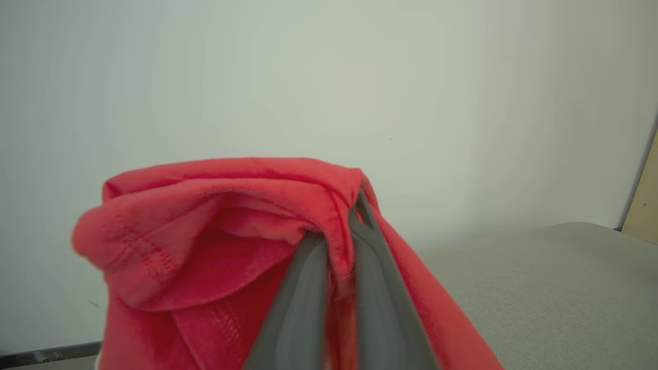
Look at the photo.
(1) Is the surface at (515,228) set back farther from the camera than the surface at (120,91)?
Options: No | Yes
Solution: Yes
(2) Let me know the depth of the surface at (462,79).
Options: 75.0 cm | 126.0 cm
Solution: 75.0 cm
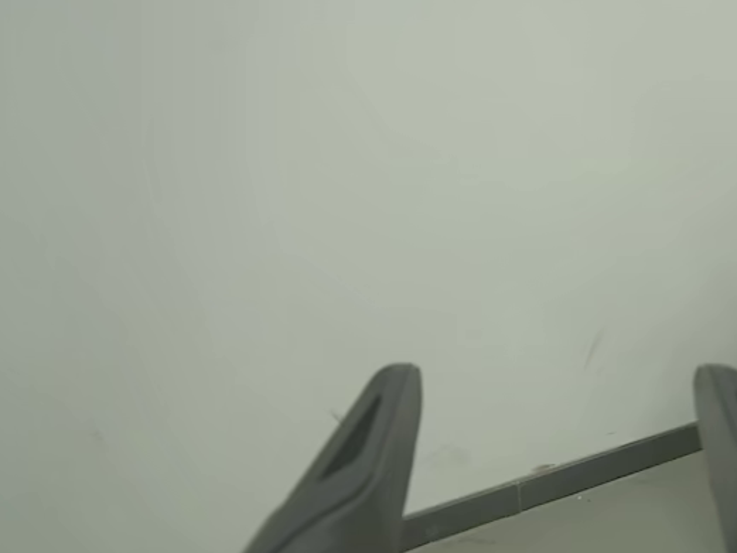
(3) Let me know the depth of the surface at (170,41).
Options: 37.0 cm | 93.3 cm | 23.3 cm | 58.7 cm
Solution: 58.7 cm
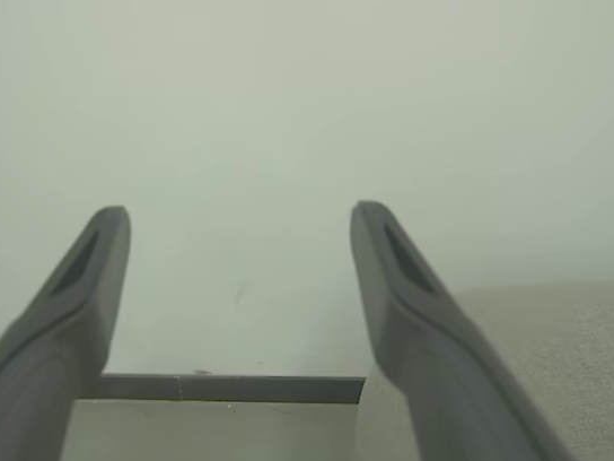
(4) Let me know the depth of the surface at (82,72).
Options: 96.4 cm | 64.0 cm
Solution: 64.0 cm
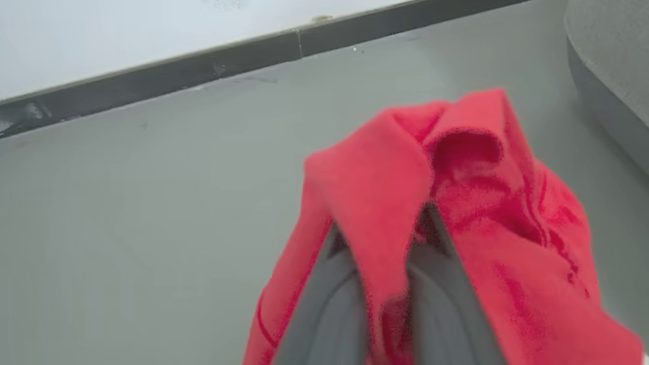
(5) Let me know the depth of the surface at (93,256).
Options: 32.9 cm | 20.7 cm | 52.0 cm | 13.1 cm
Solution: 52.0 cm
